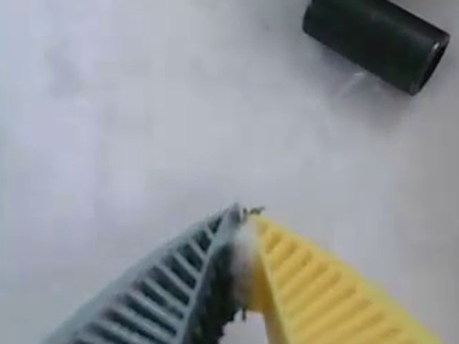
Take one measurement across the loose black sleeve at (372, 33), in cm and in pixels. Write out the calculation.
Actual span ≈ 1.8 cm
Edges: (356, 62), (391, 2)
Span in pixels = sqrt((391 - 356)^2 + (62 - 2)^2) = 69 px
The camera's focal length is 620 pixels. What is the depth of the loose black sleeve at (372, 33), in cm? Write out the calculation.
Distance from the camera = focal length * actual span / span in pixels = 620 * 1.8 / 69 = 16.2 cm
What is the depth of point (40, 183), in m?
0.18
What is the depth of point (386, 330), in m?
0.10
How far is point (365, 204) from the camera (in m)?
0.16
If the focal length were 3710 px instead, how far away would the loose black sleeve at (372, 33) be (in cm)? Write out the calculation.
Distance from the camera = focal length * actual span / span in pixels = 3710 * 1.8 / 69 = 96.8 cm
